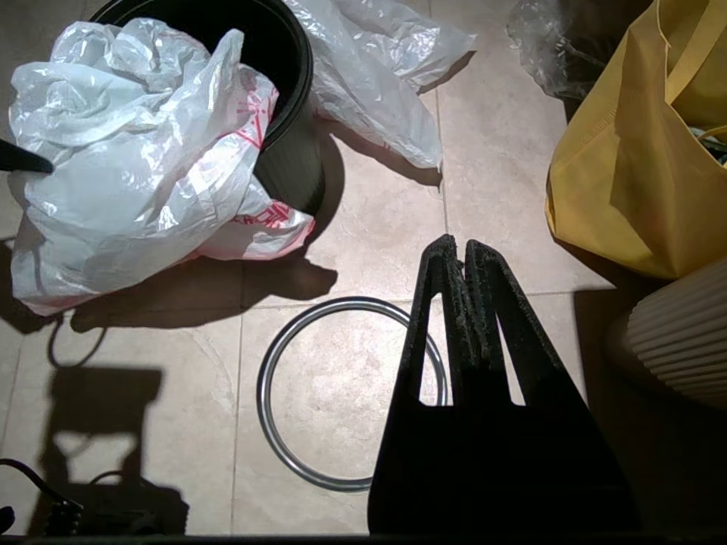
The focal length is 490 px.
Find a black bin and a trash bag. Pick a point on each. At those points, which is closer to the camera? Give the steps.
Black bin: at (276, 51), depth ≈ 56.4 cm
Trash bag: at (141, 110), depth ≈ 42.4 cm
Comparison: 42.4 < 56.4
Closer to the camera: trash bag
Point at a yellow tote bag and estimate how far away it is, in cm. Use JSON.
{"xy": [713, 70], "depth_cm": 49.7}
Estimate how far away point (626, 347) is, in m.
0.639
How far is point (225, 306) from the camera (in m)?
0.702
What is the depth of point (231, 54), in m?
0.432
